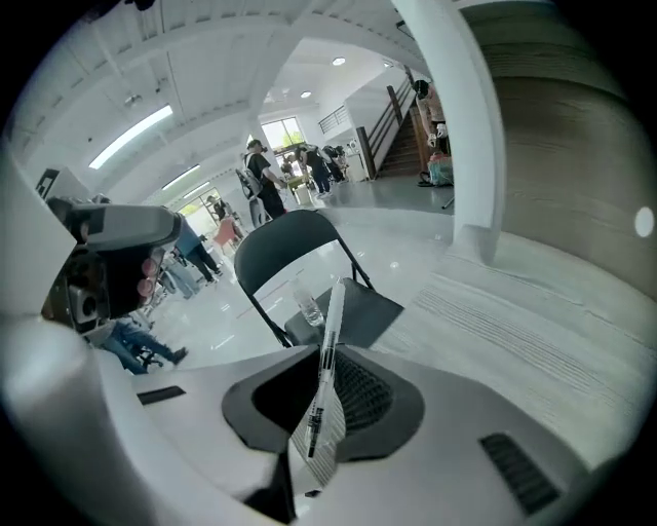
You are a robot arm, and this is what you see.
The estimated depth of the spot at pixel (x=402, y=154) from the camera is 10.1 ft.
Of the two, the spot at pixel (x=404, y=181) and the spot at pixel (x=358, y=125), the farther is the spot at pixel (x=358, y=125).
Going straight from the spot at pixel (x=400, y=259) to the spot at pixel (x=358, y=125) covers 12.1 ft.
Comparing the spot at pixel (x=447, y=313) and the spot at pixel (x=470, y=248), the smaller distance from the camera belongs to the spot at pixel (x=447, y=313).
